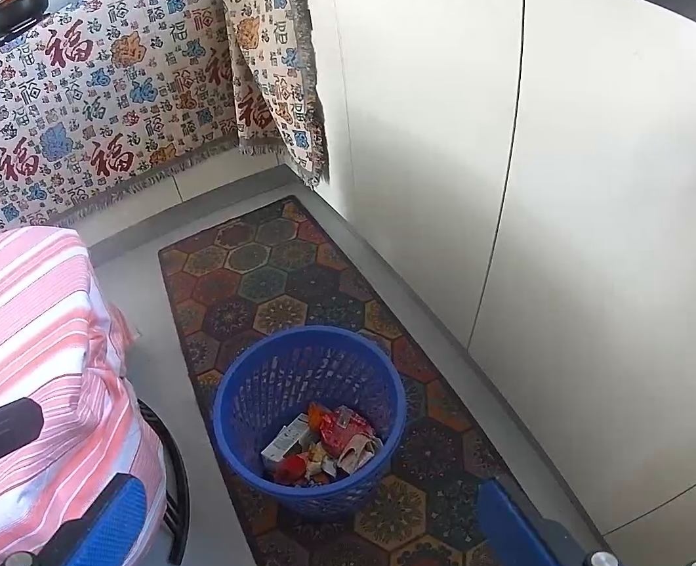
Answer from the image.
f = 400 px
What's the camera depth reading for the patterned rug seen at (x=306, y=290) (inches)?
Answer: 39.0
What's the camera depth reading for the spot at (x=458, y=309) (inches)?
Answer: 27.2
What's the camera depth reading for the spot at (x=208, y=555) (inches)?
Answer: 21.9
